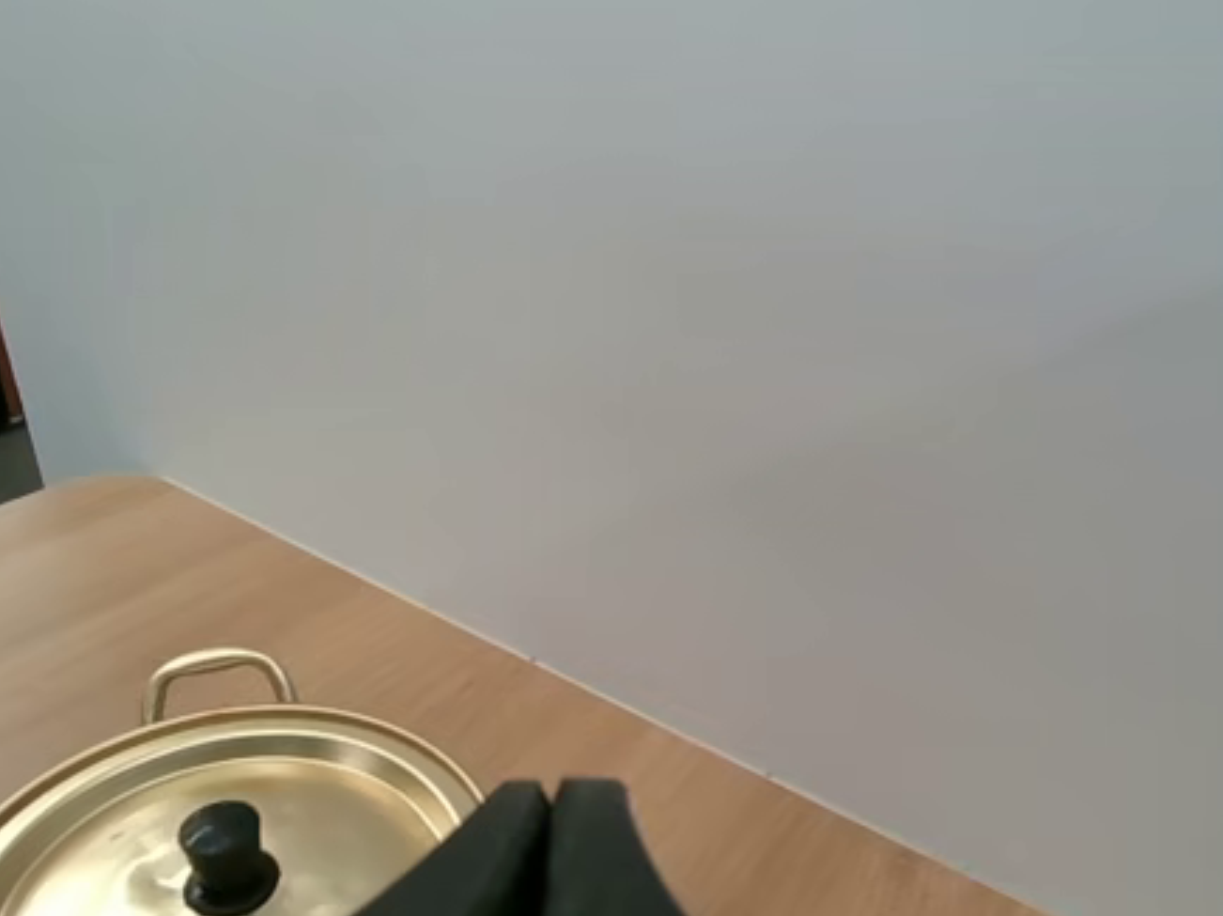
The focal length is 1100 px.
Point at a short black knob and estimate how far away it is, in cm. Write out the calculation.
Position in the image: (235, 875)
Endpoints: (222, 801), (234, 913)
Apparent size = √((234 − 222)² + (913 − 801)²) = 113 px
Physical size ≈ 3.3 cm
Distance from the camera = focal length × physical size / apparent size = 1100 × 3.3 / 113 = 32.1 cm
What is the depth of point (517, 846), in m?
0.098
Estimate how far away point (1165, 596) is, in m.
0.370
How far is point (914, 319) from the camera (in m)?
0.380
